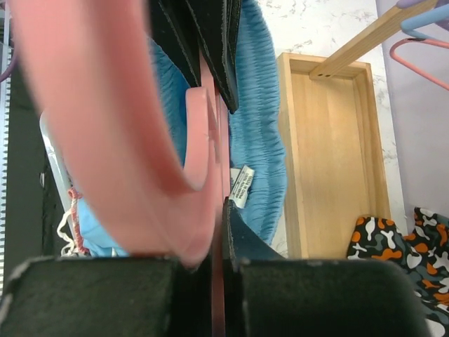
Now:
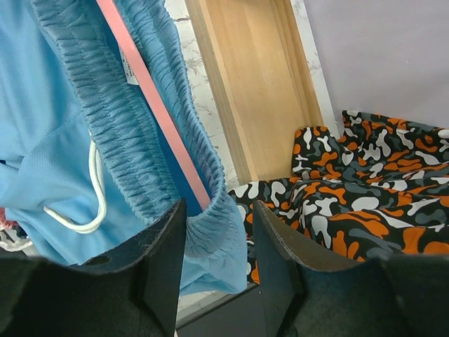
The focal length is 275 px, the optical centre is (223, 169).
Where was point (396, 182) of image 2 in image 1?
out of view
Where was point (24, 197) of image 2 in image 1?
[102, 234]
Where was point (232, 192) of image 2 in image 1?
hidden
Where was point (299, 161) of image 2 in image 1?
[357, 251]
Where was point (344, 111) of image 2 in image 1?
[416, 208]
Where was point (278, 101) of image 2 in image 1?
[344, 184]
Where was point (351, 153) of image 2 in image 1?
[419, 256]
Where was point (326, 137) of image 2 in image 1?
[391, 232]
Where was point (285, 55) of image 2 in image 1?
[360, 140]
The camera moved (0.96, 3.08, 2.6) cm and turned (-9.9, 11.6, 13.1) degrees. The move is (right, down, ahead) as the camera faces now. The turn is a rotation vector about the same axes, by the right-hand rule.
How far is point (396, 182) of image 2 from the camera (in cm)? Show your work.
Same point in image 1: out of view, so can't triangulate
Depth ≈ 41.3 cm
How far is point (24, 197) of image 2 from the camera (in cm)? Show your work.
Same point in image 1: (102, 234)
Lens distortion: small
Without the rotation = (102, 234) rotated by (9.9, -11.6, -13.1) degrees = (49, 224)
Disparity in y = 224 − 197 = 27 px
Pixels from centre = 224 − 169 = 55 px
Depth = (focal length × move down − pixels from centre × move ahead) ÷ disparity = (275 × 3.08 − 55 × 2.6) ÷ 27 = (847 − 143) ÷ 27 = 704 ÷ 27 = 26.1 cm
